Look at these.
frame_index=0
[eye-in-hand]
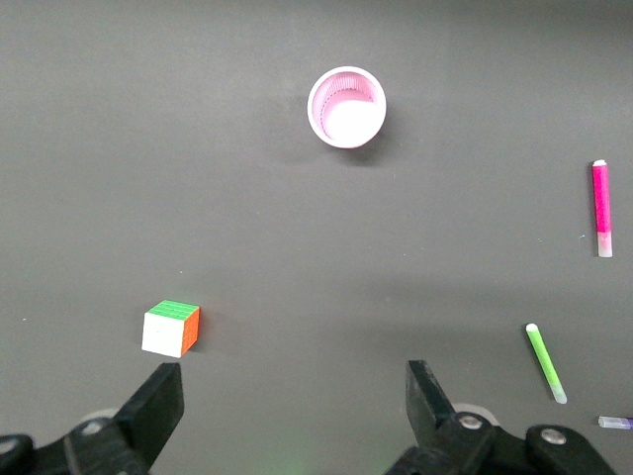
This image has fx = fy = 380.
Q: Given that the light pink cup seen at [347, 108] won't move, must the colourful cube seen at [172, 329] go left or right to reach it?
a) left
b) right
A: b
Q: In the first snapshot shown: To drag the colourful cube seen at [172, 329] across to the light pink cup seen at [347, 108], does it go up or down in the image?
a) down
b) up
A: b
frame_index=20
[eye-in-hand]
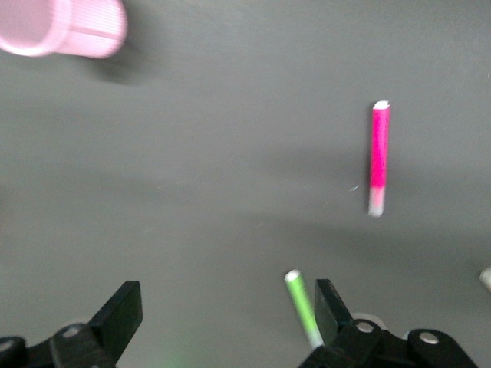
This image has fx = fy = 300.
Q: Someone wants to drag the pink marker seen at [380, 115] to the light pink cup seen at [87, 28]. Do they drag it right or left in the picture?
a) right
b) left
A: b
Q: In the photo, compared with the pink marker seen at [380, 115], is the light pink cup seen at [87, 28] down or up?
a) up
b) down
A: a
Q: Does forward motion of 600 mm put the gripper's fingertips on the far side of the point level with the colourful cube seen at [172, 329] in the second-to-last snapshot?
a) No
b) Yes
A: b
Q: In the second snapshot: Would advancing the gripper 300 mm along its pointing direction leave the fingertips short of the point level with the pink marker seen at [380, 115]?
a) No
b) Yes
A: a
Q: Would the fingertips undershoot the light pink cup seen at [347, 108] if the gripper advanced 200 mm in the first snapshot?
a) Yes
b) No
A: a
